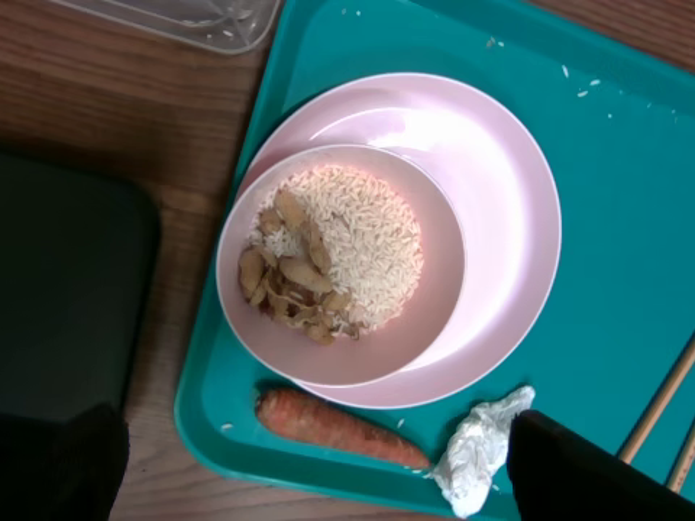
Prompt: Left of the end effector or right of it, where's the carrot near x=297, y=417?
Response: Left.

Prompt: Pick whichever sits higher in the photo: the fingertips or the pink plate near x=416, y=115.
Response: The pink plate near x=416, y=115 is higher in the photo.

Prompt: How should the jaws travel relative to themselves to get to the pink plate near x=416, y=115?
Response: 2.1 inches right, 1.3 inches up and 7.6 inches forward in the gripper frame.

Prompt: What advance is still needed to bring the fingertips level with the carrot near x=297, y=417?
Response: I'd say 5.1 inches.

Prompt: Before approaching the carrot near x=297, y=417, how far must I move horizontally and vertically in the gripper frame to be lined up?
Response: The sideways and vertical offset from the gripper's axis to the carrot near x=297, y=417 is 0.5 inches left and 4.9 inches down.

